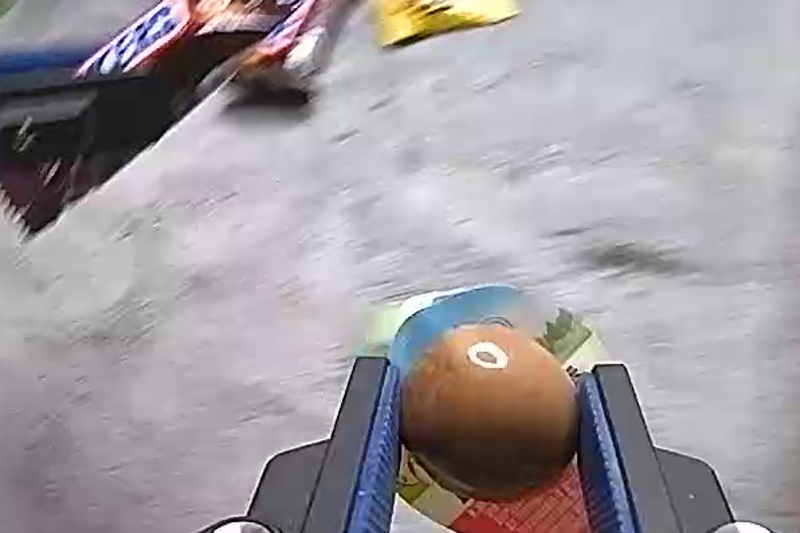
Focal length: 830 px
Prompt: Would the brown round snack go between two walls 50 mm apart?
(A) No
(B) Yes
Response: B

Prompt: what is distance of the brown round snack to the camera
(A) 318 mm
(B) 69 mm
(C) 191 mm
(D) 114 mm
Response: D

